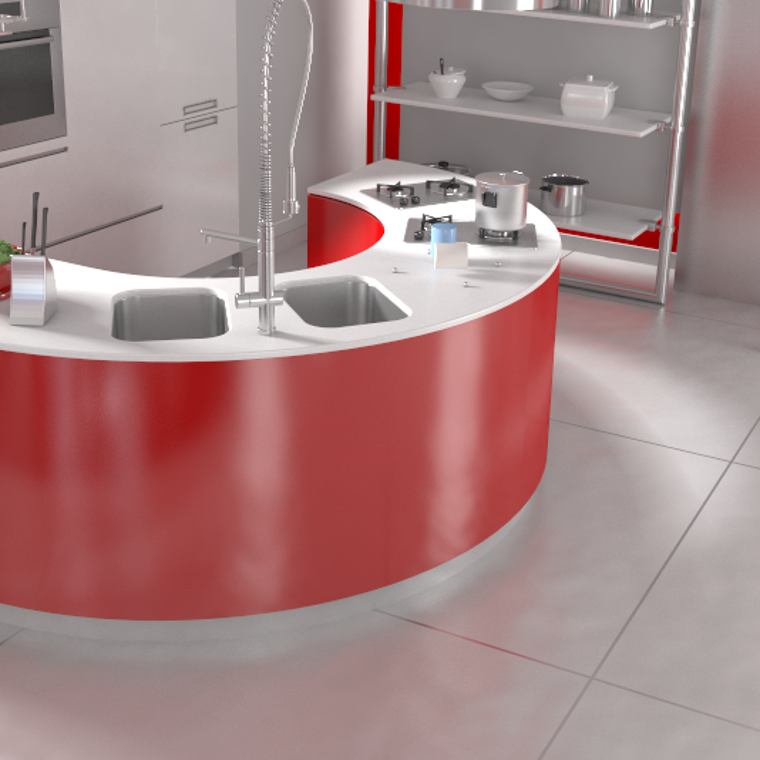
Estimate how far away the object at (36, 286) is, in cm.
339.1
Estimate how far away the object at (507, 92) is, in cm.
659.3
